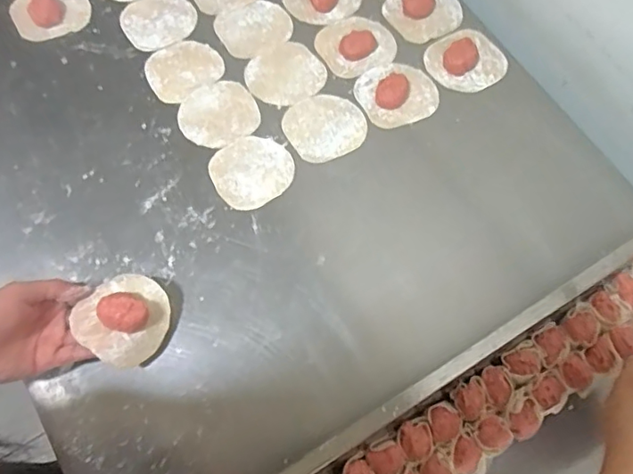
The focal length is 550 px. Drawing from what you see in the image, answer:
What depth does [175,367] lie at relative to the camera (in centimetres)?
50.7

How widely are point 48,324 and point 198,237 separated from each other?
0.515ft

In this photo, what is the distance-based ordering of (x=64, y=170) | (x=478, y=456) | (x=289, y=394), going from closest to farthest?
(x=478, y=456)
(x=289, y=394)
(x=64, y=170)

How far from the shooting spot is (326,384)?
0.501m

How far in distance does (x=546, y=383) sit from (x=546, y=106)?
0.990 ft

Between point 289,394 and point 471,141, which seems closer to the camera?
point 289,394

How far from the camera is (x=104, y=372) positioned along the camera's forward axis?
1.637 feet

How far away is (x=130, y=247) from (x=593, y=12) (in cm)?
52.1

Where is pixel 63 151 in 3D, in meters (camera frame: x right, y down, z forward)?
(-0.270, -0.092, 0.588)

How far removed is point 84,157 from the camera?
1.906 feet

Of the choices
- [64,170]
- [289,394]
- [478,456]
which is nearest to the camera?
[478,456]

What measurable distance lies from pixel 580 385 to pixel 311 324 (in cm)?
23.9

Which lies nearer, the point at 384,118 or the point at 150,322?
the point at 150,322

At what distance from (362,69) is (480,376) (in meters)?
0.352

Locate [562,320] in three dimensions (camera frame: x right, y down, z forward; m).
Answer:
(0.221, 0.075, 0.495)

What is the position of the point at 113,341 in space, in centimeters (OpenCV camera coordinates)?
(-17.4, 9.0, 47.2)

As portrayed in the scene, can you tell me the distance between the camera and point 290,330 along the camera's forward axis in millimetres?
519

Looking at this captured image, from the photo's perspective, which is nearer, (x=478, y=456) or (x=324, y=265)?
(x=478, y=456)

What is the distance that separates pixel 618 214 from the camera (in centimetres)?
55.2

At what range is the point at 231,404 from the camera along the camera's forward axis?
499 millimetres

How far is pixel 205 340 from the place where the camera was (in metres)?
0.517

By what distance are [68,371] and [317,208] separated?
0.281 metres

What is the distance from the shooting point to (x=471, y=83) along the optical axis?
2.019 ft
